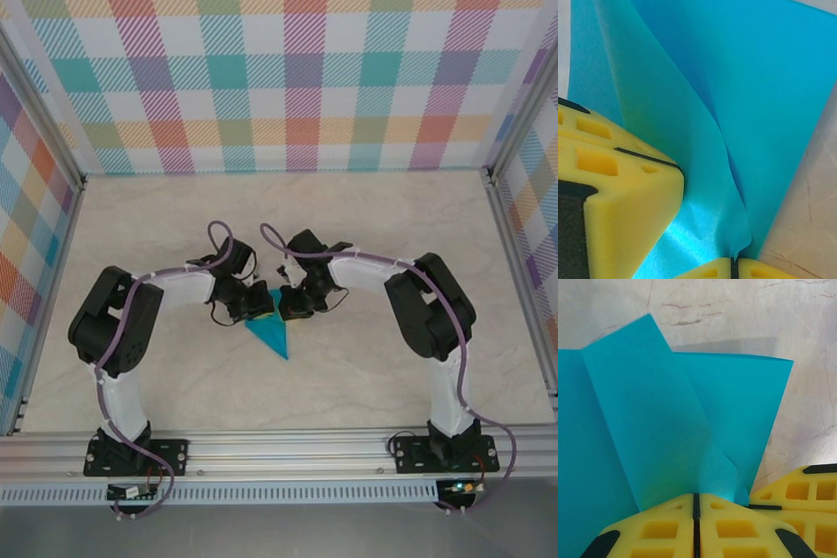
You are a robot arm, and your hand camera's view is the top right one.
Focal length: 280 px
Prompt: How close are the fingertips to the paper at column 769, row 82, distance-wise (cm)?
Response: The distance from the fingertips to the paper at column 769, row 82 is 6.2 centimetres.

